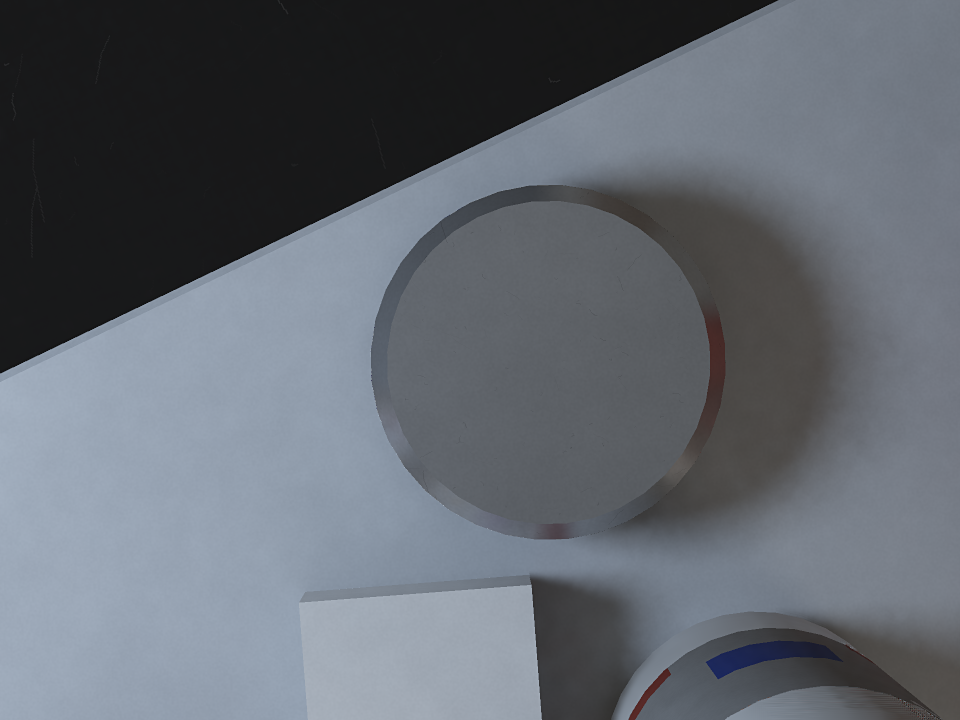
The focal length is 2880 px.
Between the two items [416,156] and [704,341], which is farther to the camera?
[416,156]

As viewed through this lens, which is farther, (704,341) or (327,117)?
(327,117)

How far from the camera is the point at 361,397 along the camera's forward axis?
2.362 feet

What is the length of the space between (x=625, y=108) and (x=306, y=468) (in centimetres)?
12.0

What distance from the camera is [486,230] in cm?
68.5

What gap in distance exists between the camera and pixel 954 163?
0.720 m

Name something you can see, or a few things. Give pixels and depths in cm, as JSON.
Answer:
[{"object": "can", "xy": [548, 362], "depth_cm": 68.5}]

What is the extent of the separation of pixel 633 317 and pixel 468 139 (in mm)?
963

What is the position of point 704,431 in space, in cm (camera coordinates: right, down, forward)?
(5.4, 1.7, 68.8)

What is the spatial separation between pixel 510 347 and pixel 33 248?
99.2 centimetres

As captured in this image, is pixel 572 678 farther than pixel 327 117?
No

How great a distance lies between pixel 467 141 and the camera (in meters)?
1.641

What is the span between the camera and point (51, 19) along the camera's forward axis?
1638 mm

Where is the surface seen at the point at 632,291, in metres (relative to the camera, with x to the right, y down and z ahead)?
(0.036, -0.016, 0.685)

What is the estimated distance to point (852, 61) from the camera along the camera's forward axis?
72.0 centimetres

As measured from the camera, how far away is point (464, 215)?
68.7cm

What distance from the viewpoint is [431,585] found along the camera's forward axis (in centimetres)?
71.1

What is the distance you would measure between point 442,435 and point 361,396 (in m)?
0.041
